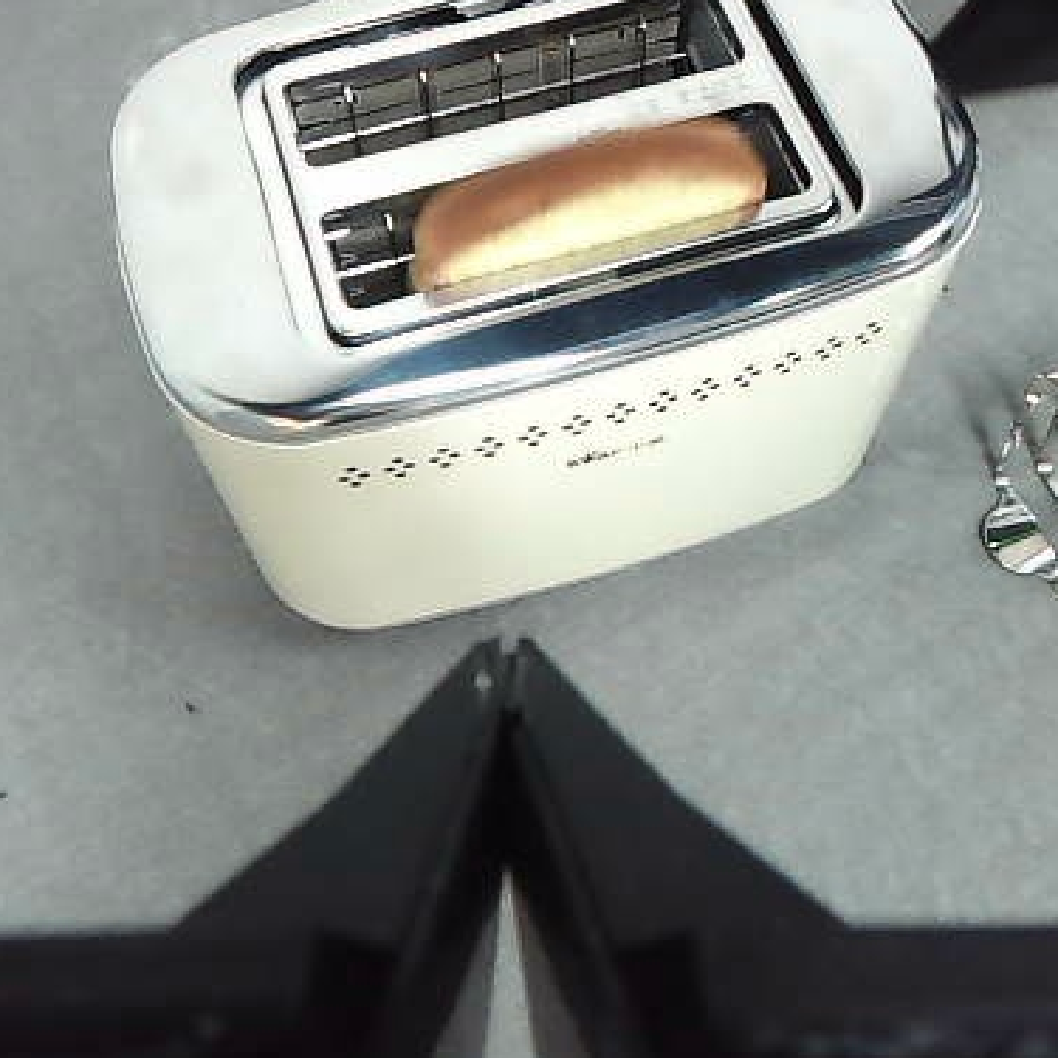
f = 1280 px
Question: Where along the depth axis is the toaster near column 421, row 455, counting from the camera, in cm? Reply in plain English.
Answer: The z-distance from the camera to the toaster near column 421, row 455 is 36.6 cm.

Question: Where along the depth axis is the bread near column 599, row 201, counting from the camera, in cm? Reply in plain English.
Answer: The z-distance from the camera to the bread near column 599, row 201 is 35.5 cm.

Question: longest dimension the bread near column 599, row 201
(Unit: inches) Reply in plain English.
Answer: The span of the bread near column 599, row 201 along its longest direction is 4.1 in.

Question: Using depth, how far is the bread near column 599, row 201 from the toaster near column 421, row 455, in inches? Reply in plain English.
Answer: The distance separating the bread near column 599, row 201 and the toaster near column 421, row 455 is roughly 3.4 in.

